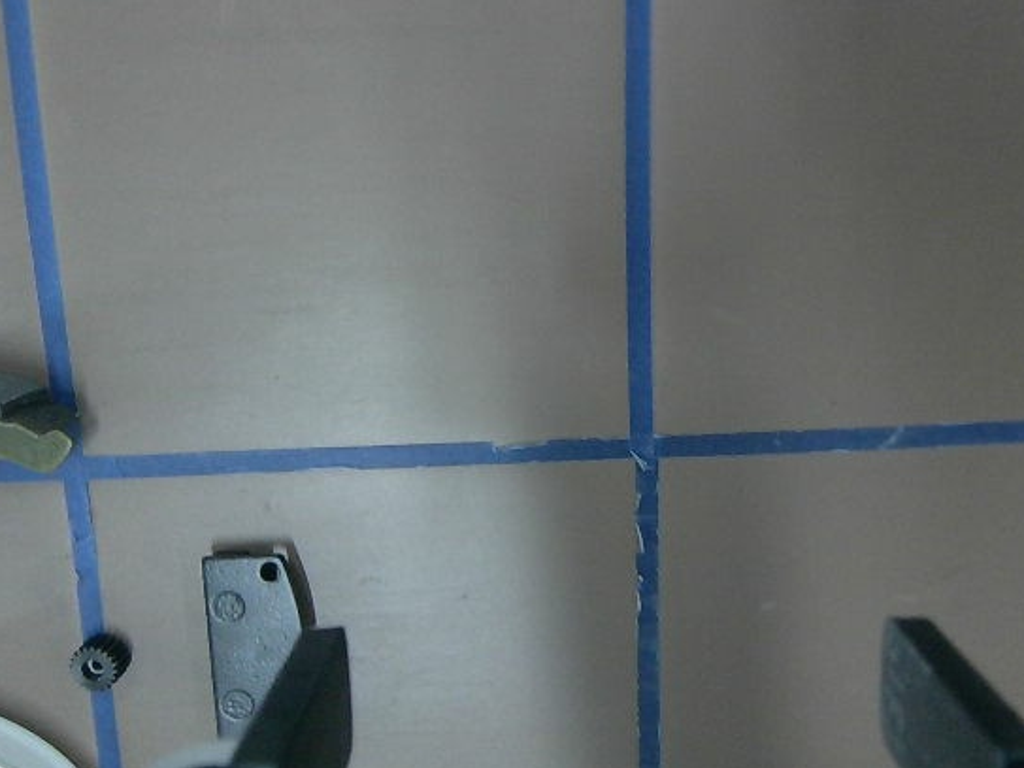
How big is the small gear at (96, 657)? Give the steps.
True size ≈ 2.1 cm
Edge pixels: (83, 644), (118, 679)
Size in the image = √((118 - 83)² + (679 - 644)²) = 49 px
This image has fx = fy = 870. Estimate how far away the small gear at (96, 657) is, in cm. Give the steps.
Distance from the camera = focal length · true size / size in the image = 870 · 2.1 / 49 = 37.3 cm
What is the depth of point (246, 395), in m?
0.363
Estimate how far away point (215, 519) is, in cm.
37.2
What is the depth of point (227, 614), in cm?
36.8
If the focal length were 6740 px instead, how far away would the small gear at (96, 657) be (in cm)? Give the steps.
Distance from the camera = focal length · true size / size in the image = 6740 · 2.1 / 49 = 288.9 cm
